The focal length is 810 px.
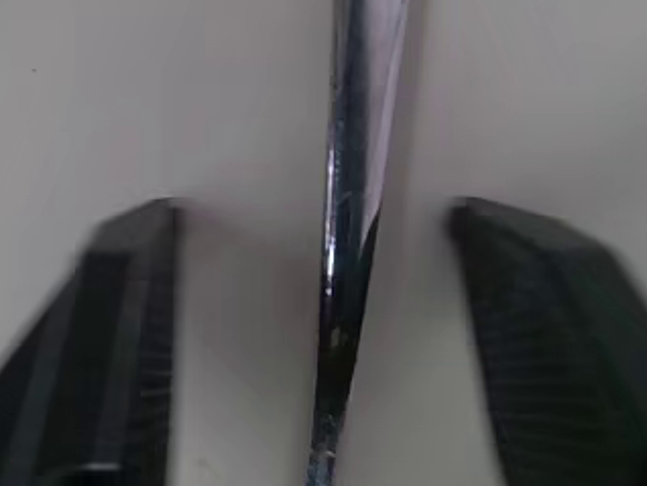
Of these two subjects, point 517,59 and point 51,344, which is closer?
point 51,344

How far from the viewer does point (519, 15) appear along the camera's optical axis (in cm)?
10.1

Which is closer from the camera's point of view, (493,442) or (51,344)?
(51,344)

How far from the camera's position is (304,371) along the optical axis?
10.2 centimetres

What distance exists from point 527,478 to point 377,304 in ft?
0.087

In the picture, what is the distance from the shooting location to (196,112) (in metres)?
0.099

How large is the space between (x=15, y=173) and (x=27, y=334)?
0.036 m

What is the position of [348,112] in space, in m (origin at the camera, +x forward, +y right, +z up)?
(0.099, 0.003, 0.016)

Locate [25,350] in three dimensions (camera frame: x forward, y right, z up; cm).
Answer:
(6.9, -2.6, -1.0)

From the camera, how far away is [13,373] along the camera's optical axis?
6.7cm

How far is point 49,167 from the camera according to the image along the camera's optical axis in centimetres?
9.8

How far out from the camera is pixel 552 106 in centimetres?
10.3

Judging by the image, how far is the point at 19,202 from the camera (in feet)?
0.324

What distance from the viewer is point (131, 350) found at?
70mm

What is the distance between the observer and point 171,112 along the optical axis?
0.098 metres

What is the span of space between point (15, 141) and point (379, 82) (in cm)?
4.7

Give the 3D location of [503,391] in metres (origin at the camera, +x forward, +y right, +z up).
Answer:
(0.090, 0.019, -0.015)

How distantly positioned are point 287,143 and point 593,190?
0.038m

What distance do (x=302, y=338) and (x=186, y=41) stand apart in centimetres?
4.0
